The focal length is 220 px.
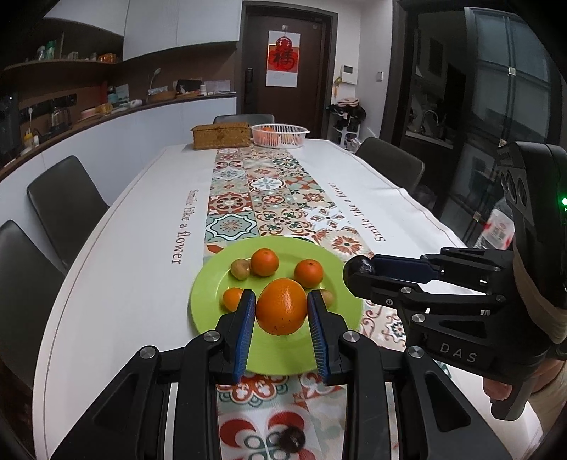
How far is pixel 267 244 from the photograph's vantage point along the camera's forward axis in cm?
34.3

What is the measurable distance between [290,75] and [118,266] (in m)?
2.353

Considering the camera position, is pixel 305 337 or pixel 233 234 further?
pixel 233 234

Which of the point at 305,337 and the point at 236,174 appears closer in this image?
the point at 305,337

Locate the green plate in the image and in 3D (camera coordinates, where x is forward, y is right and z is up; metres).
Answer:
(213, 294), at (0.264, -0.087, -0.069)

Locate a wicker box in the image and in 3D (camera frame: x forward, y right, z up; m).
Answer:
(222, 135), at (0.832, -0.252, 0.449)

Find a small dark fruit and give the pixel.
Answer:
(291, 439)

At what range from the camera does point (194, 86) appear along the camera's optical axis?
4.837 ft

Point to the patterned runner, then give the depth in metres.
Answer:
(262, 191), 0.530 metres

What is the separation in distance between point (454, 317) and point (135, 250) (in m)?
0.440

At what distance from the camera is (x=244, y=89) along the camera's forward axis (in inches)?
71.09

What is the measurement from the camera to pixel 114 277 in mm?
280

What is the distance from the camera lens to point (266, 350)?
213 millimetres

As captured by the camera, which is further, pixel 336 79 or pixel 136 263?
pixel 336 79

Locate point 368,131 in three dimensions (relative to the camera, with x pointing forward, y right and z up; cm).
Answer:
(181.6, 84.8, 106.6)

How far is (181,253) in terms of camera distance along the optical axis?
13.39 inches

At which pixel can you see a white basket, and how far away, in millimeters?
[280,134], 823 millimeters

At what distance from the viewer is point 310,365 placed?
193mm

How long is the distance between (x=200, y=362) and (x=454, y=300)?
12.1 cm

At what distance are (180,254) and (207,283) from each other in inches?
4.07

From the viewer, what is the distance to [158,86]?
1400 mm

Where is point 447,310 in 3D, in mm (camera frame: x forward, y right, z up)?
(83, 86, -36)
